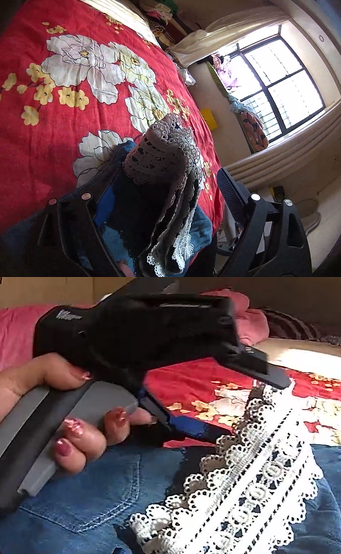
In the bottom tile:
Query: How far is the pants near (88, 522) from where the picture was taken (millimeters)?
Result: Maybe 191 millimeters.
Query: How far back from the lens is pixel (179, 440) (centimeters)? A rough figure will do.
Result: Roughly 26 centimeters.
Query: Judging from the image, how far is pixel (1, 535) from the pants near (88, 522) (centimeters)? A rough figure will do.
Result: Somewhere around 7 centimeters.
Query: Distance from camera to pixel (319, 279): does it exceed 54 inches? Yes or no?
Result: Yes.
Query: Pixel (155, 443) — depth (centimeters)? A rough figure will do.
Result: 27 centimeters.
